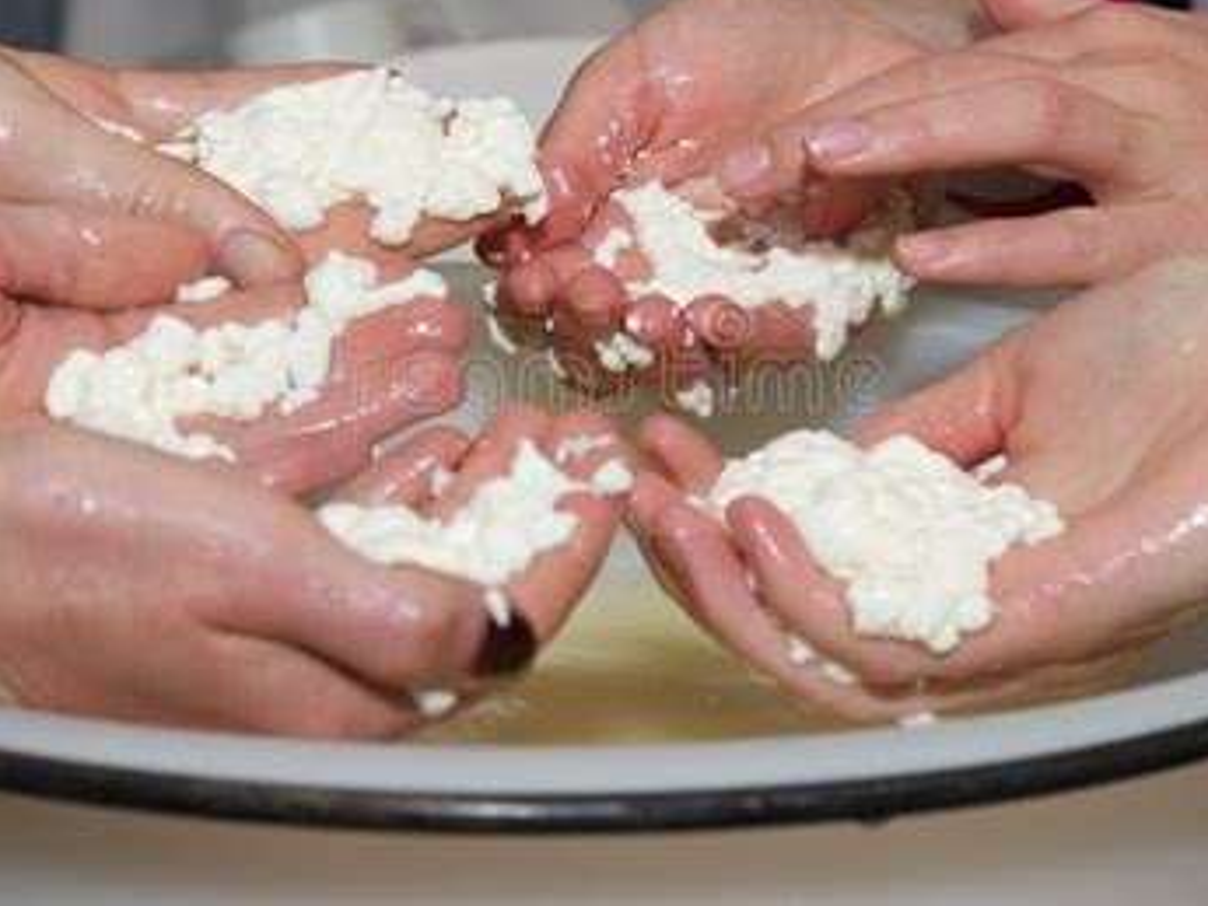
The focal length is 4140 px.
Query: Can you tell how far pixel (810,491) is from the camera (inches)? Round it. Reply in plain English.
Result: That's 36 inches.
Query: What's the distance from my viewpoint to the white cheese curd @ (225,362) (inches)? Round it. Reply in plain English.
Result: Close to 38 inches.
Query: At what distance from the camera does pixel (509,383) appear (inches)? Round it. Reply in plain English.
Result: Around 43 inches.
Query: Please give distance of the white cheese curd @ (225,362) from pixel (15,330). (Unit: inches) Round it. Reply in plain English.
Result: Straight line: 2 inches.
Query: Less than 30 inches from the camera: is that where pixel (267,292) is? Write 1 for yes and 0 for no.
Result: 0
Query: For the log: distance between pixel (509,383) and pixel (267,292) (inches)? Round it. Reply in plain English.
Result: 5 inches or so.
